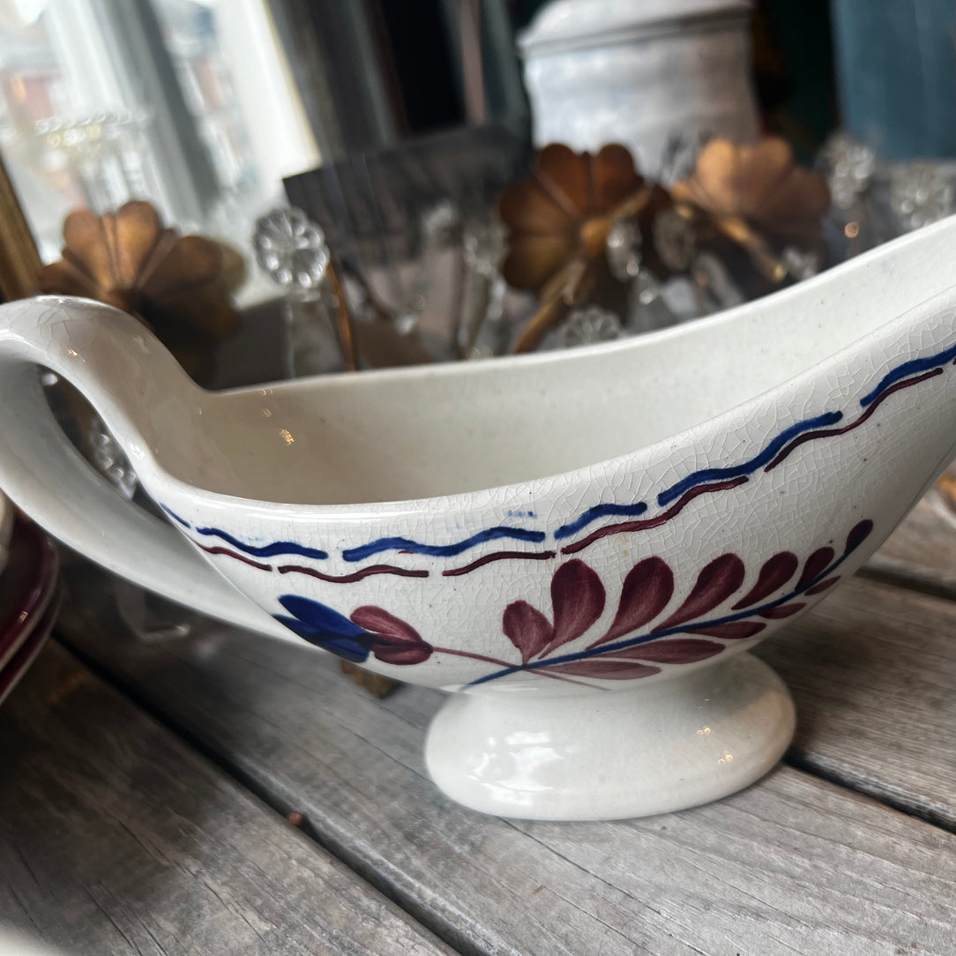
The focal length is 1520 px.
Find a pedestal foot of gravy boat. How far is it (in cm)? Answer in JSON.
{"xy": [613, 743], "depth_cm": 26.6}
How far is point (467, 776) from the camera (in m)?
0.27
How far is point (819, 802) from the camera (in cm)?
25.8
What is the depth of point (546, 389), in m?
0.31
